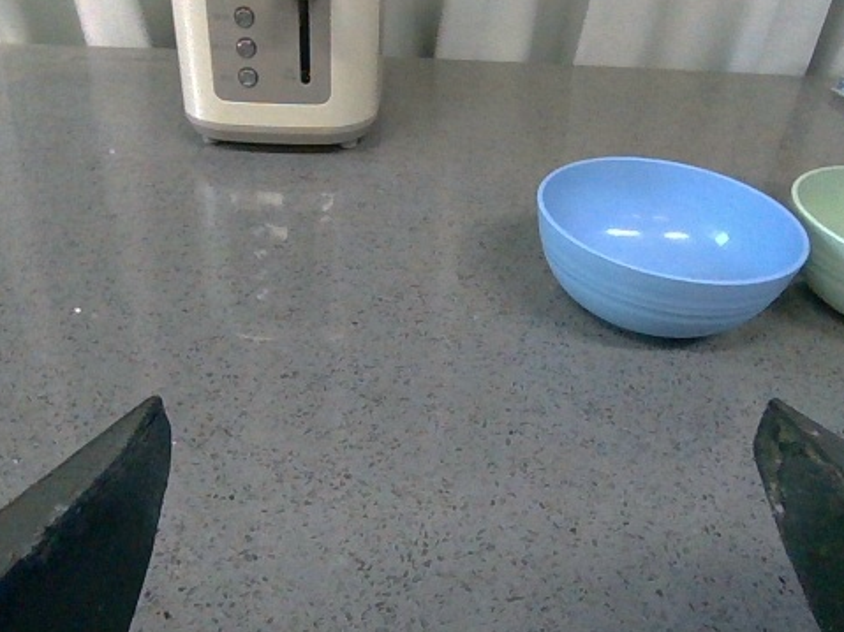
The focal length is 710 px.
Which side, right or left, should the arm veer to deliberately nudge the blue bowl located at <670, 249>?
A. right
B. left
A
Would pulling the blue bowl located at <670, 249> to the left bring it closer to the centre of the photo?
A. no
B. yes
B
